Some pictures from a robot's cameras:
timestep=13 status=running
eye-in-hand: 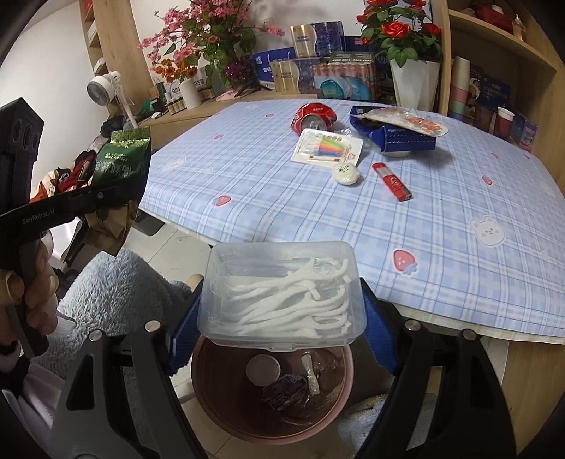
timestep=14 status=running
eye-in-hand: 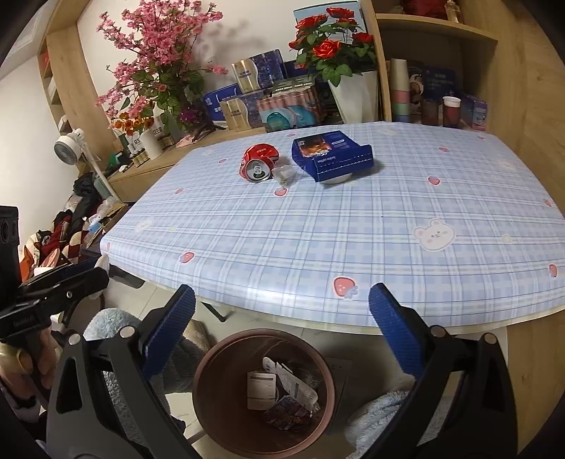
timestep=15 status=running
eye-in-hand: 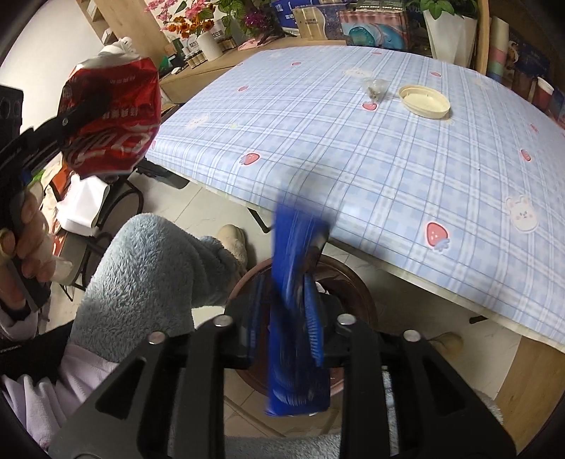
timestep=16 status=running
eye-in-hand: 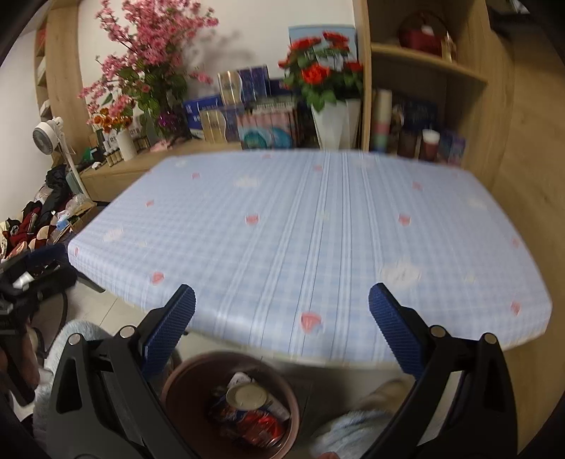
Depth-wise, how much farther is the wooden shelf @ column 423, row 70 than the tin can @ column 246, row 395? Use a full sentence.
The wooden shelf @ column 423, row 70 is farther from the camera than the tin can @ column 246, row 395 by 20.7 centimeters.
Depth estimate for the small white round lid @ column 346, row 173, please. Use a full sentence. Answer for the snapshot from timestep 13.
The small white round lid @ column 346, row 173 has a depth from the camera of 28.5 centimeters.
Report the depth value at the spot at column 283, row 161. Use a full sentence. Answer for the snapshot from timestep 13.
The camera depth at the spot at column 283, row 161 is 36.3 centimeters.
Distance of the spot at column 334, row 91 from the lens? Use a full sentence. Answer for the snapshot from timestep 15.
The picture puts the spot at column 334, row 91 at a depth of 33.5 centimeters.
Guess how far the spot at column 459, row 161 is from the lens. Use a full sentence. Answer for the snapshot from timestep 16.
The distance between the camera and the spot at column 459, row 161 comes out to 59.3 centimeters.
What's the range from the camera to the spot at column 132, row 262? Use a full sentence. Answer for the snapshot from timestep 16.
The spot at column 132, row 262 has a depth from the camera of 34.4 centimeters.
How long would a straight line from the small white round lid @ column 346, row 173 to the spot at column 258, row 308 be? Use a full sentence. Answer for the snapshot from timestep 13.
Taking depth into account, the small white round lid @ column 346, row 173 and the spot at column 258, row 308 are 24.0 centimeters apart.
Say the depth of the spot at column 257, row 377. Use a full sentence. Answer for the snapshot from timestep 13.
The picture puts the spot at column 257, row 377 at a depth of 42.7 centimeters.
